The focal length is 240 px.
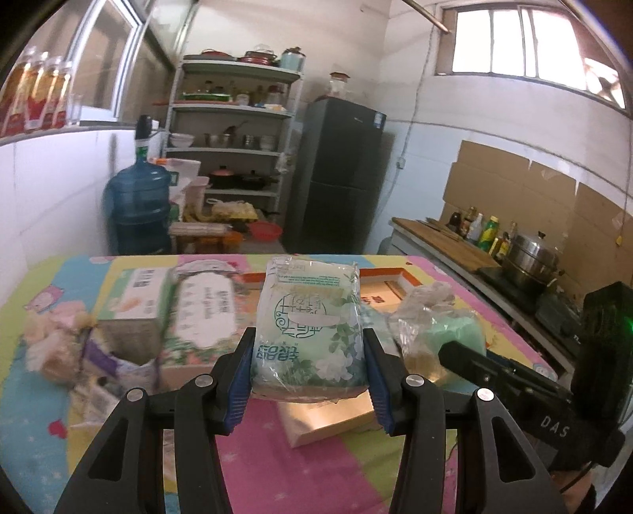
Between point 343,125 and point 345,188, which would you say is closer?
point 343,125

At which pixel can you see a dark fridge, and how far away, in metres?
(336,174), 1.857 metres

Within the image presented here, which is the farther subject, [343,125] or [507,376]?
[343,125]

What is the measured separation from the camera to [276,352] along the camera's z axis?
9.8 cm

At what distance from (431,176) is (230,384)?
1931 mm

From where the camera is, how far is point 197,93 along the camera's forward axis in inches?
56.94

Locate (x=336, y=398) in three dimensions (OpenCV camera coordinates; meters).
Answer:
(0.010, 0.055, 0.095)

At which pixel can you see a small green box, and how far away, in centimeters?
[138,292], 18.9 centimeters

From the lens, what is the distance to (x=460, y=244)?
3.707ft

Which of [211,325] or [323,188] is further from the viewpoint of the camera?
[323,188]

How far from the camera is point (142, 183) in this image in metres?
0.708

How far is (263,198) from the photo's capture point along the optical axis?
203.1 cm

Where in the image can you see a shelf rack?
(234, 131)

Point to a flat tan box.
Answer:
[332, 423]

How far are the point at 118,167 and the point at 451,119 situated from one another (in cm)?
203.8

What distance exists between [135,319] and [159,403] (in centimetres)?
13.9

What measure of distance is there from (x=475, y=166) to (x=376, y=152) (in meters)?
0.878

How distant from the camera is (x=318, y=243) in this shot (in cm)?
211.6

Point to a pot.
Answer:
[530,257]

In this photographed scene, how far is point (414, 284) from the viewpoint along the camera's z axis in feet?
1.351

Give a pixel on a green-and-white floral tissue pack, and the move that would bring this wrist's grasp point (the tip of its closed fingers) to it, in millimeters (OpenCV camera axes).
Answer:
(311, 324), offset (0, -11, -25)

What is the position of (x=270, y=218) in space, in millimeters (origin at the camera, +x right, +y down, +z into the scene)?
(-360, -447, 2048)

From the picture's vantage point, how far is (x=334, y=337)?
10.4cm
